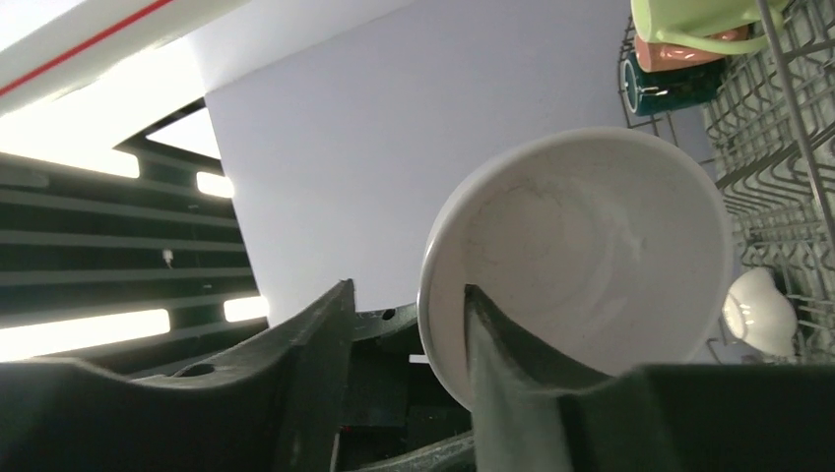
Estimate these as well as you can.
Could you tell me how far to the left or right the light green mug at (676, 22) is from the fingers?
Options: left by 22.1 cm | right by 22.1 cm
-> right by 22.1 cm
